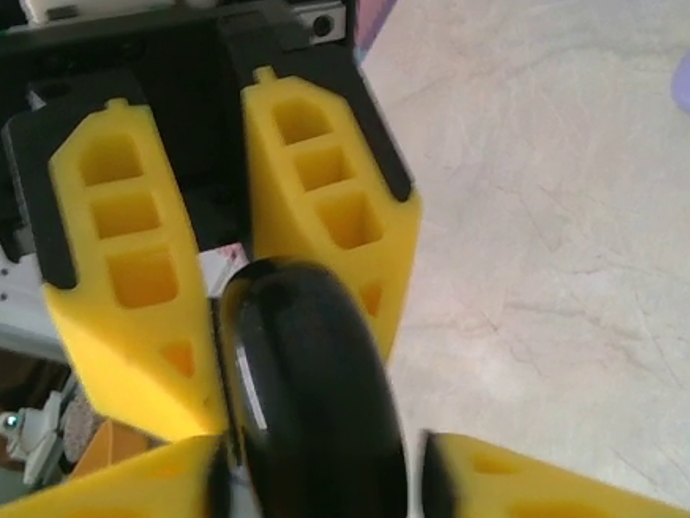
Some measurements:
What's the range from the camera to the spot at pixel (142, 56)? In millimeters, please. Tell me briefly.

Estimated at 129 millimetres.

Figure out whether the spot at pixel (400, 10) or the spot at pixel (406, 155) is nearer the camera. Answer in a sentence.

The spot at pixel (406, 155) is the nearer one.

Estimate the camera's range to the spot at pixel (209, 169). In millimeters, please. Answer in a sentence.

Its depth is about 152 millimetres.

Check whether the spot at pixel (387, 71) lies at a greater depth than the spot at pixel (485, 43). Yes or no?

Yes.

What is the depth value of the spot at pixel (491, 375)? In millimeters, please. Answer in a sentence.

Its depth is about 432 millimetres.

